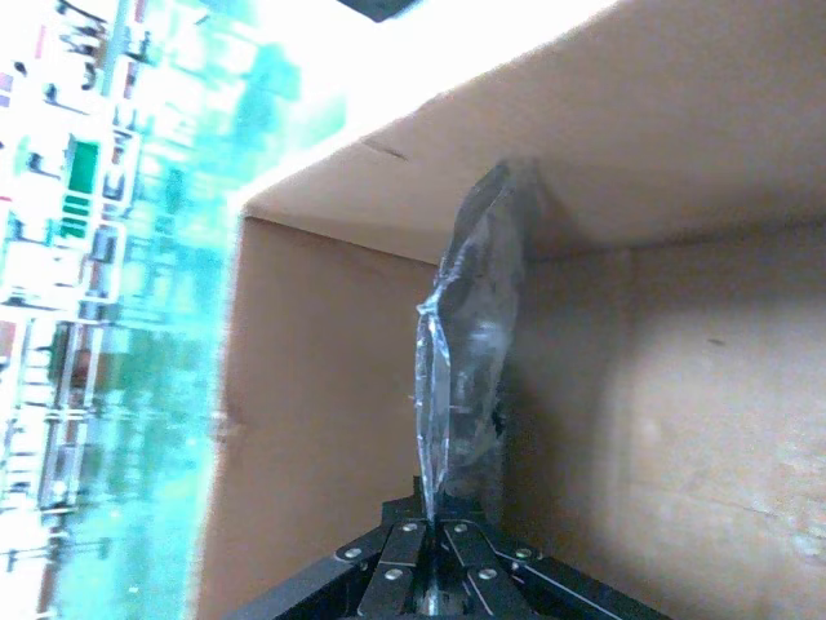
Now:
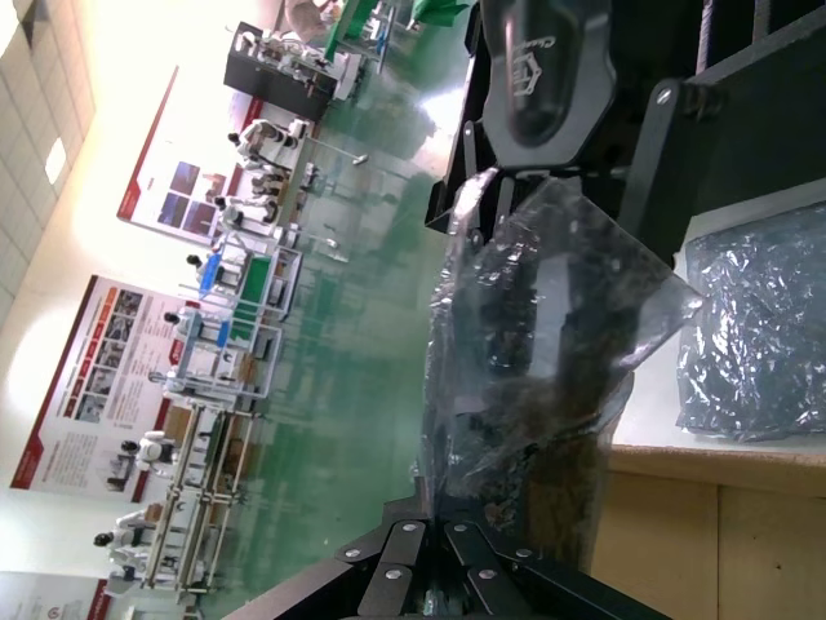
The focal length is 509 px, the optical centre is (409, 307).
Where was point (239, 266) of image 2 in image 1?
[61, 152]
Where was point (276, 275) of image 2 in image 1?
[111, 163]
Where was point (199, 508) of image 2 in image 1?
[48, 428]
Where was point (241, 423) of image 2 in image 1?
[88, 333]
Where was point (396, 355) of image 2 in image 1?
hidden
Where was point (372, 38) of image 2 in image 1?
out of view
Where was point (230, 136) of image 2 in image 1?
out of view
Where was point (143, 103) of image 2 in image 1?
out of view
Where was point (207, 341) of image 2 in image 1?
[30, 243]
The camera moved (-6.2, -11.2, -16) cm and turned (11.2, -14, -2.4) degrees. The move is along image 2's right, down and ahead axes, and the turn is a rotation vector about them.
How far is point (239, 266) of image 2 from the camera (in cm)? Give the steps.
Same point in image 1: (61, 152)
Lens distortion: small
Without the rotation = (61, 152) rotated by (-11.2, 14, 2.4) degrees = (233, 258)
Shift in y = 258 − 266 = -8 px, too small to triangulate
Depth ≈ 625.8 cm
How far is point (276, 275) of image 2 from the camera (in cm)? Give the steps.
Same point in image 1: (111, 163)
Lens distortion: small
Without the rotation = (111, 163) rotated by (-11.2, 14, 2.4) degrees = (270, 267)
Shift in y = 267 − 275 = -8 px, too small to triangulate
Depth ≈ 634.6 cm
